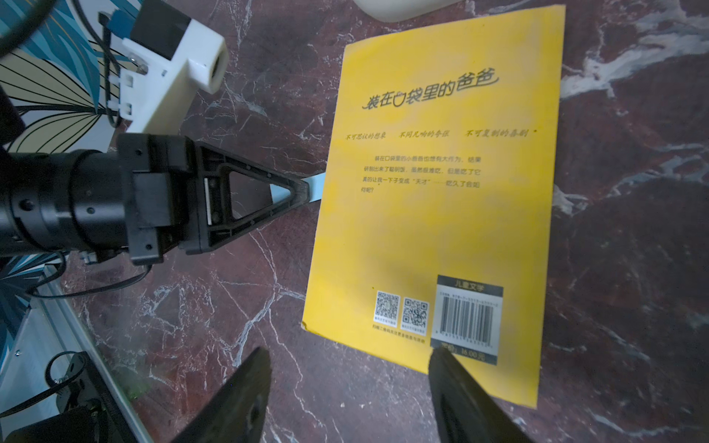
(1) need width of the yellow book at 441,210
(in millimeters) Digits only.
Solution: 141
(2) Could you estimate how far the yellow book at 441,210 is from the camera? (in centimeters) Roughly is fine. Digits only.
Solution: 15
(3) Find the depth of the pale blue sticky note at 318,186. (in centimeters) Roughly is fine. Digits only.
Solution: 21
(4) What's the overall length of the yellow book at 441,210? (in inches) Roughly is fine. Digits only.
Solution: 8
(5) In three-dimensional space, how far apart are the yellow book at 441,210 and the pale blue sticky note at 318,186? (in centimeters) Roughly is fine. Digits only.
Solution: 10
